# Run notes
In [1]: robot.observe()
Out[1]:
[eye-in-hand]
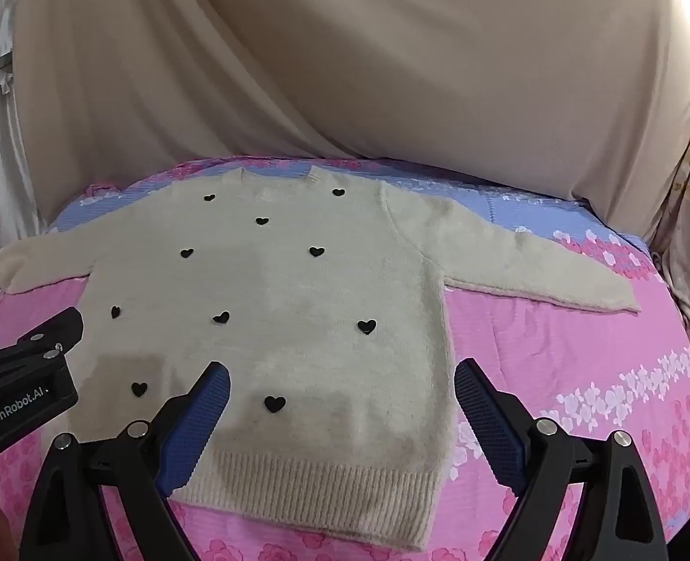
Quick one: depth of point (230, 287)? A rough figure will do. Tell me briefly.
Approximately 35 centimeters.
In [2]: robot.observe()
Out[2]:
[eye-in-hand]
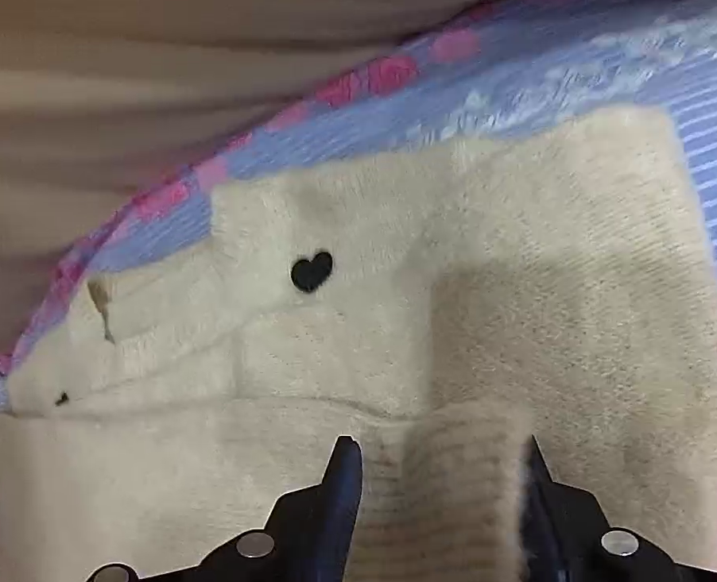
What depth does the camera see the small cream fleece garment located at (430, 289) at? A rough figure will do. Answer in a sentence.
That's 16 centimeters.
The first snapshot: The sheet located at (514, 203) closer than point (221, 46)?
nope
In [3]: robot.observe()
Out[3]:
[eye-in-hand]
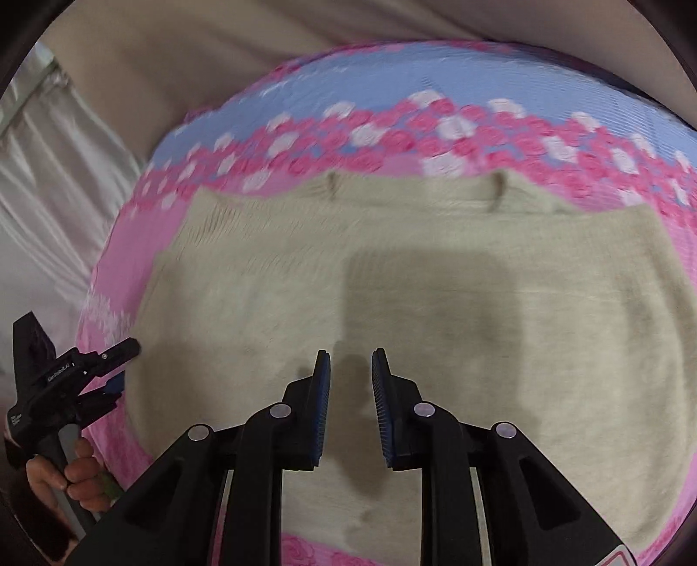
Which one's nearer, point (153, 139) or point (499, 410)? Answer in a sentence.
Point (499, 410) sits closer.
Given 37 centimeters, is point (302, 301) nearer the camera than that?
yep
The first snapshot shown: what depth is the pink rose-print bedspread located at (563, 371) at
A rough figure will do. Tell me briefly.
Somewhere near 27 centimeters.
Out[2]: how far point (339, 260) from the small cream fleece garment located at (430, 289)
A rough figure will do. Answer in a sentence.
It's about 4 centimeters.
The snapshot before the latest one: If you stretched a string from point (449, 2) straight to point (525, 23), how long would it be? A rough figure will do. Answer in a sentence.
It comes to 4 centimeters.
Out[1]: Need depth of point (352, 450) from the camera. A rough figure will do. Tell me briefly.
About 23 centimeters from the camera.
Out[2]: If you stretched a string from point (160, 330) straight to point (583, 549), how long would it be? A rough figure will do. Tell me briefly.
Approximately 22 centimeters.
